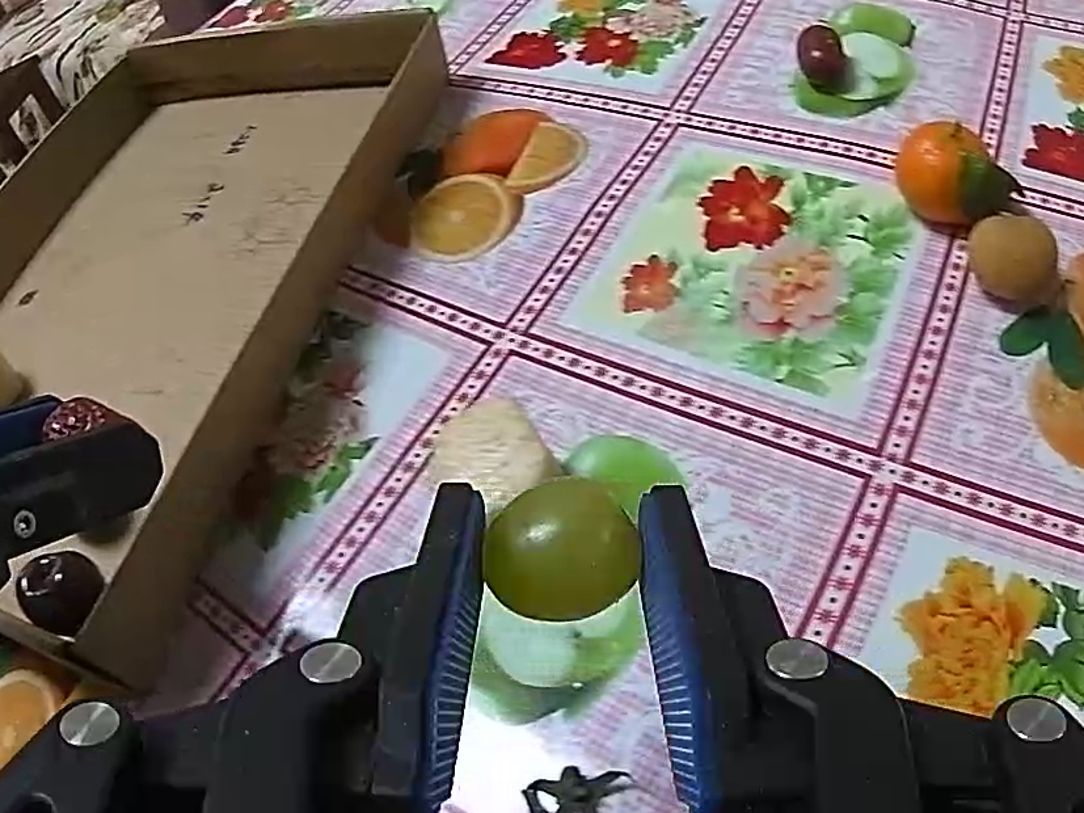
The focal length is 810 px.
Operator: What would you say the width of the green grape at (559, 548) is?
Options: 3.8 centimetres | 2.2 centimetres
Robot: 2.2 centimetres
